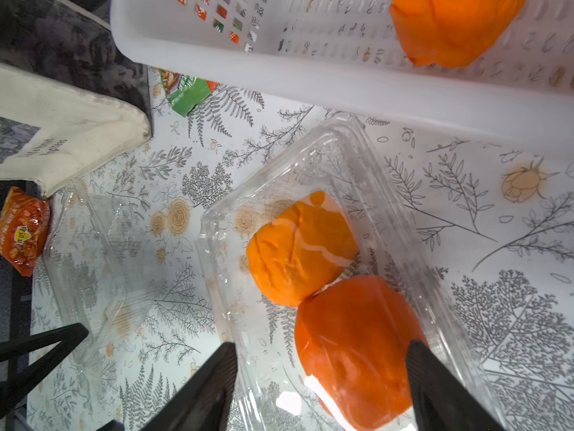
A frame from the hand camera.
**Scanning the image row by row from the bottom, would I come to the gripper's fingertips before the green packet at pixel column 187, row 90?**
yes

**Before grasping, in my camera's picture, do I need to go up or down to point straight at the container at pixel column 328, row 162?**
up

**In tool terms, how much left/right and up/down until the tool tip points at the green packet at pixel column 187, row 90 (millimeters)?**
151 to the left / 85 up

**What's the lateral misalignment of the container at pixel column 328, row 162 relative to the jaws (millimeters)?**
7 to the right

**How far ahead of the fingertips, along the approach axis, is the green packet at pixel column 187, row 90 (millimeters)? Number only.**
240

